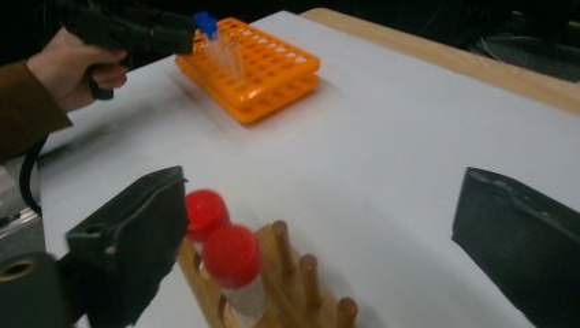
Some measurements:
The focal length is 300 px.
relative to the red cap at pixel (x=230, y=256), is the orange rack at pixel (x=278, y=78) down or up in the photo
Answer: up
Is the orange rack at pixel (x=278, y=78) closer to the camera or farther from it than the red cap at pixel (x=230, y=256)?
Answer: farther
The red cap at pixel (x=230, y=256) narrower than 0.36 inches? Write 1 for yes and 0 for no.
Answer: 0
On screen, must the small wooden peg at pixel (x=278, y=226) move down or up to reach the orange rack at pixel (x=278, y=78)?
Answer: up
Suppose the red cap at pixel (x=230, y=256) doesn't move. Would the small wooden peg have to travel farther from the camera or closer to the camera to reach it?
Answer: closer
